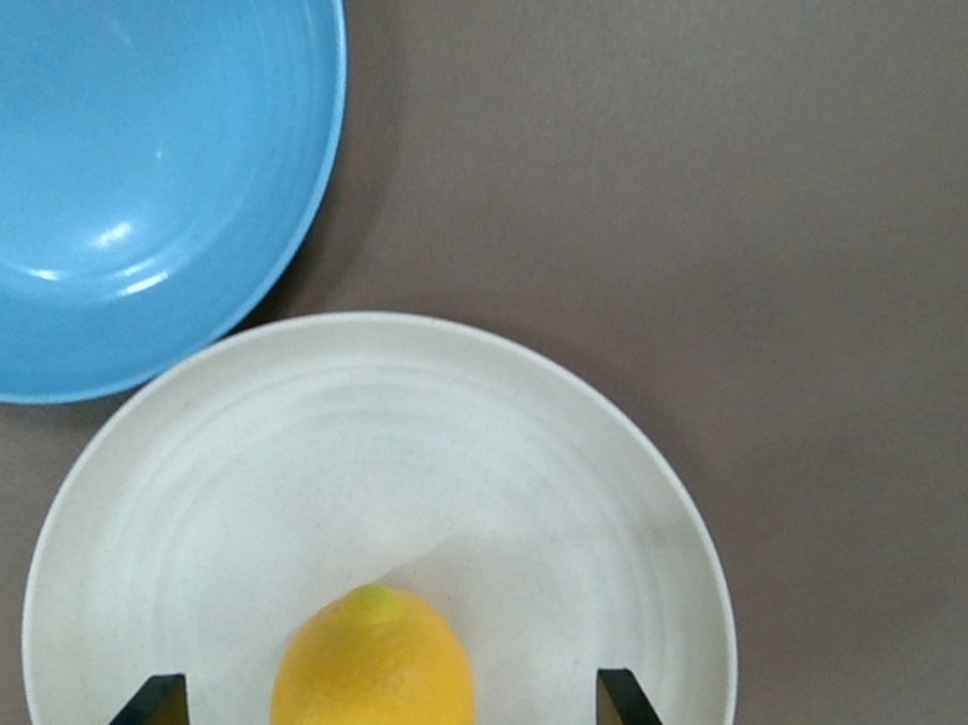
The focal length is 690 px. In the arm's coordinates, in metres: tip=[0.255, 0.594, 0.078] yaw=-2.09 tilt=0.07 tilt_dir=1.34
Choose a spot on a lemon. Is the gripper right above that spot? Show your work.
Lemon: at (375, 718)
Where the gripper would land: (409, 620)
Gap right in the image ≈ -0.008 m
Gap up in the image ≈ -0.021 m
Image right, in the arm's axes = (cos(yaw), sin(yaw)) = (cos(-2.09), sin(-2.09)) = (-0.496, -0.868)
Image up, in the arm's axes = (-sin(yaw), cos(yaw)) = (0.868, -0.496)
Move = gap right × image right + gap up × image up = -0.008 × (-0.496, -0.868) + (-0.021) × (0.868, -0.496) = (-0.014, 0.017) m
New position = tip + move = (0.255, 0.594) + (-0.014, 0.017) = (0.241, 0.611) m
Length of the move = √((-0.014)² + 0.017²) = 0.022 m
Lined up (within 0.02 m)? 0.022 ≥ 0.02, so no
